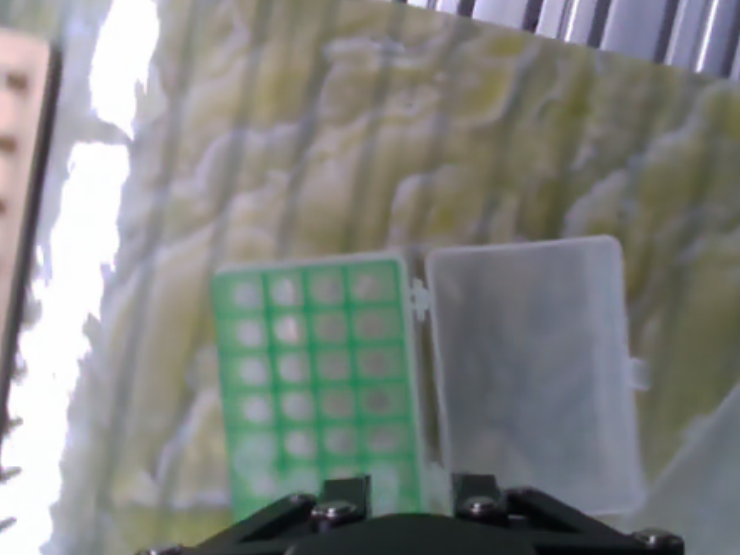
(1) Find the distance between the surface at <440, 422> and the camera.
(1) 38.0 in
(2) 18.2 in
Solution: 2
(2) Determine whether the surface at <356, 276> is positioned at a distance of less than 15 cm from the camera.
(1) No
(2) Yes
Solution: 1
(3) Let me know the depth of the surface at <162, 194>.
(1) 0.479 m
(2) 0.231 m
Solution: 1
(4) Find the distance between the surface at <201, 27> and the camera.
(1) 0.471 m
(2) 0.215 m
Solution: 1
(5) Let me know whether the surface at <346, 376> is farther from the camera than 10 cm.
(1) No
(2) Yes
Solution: 2
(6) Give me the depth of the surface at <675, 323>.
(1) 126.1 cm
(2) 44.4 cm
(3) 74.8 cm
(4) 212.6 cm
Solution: 2
